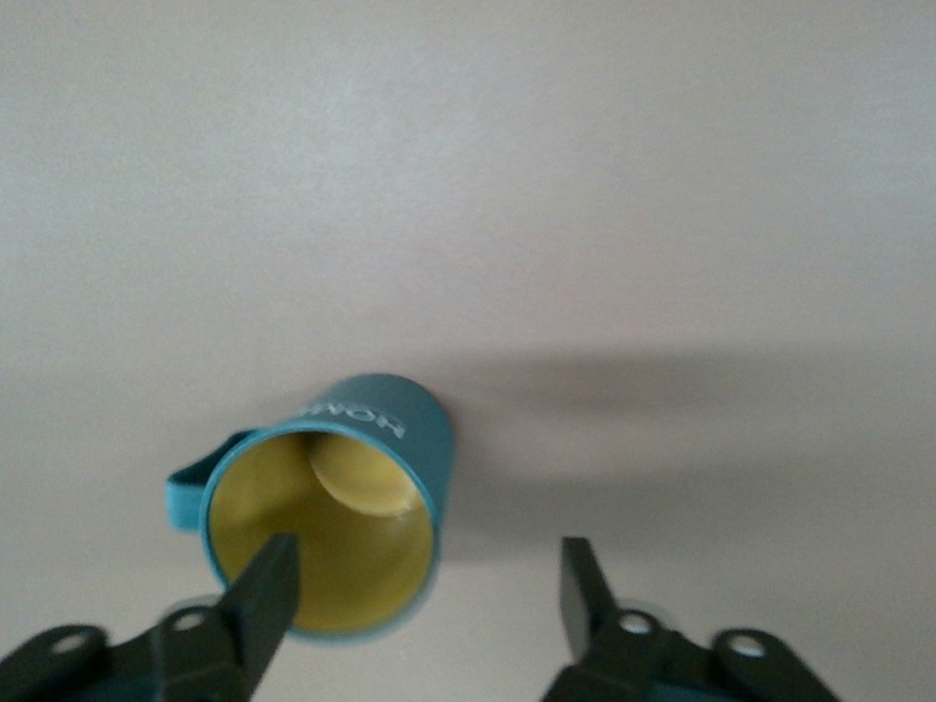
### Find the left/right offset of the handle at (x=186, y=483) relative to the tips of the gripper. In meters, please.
Close to 0.115 m left.

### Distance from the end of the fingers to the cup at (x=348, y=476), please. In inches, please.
I'd put it at 5.5 in.

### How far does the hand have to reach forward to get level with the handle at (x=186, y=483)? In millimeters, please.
Roughly 87 mm.

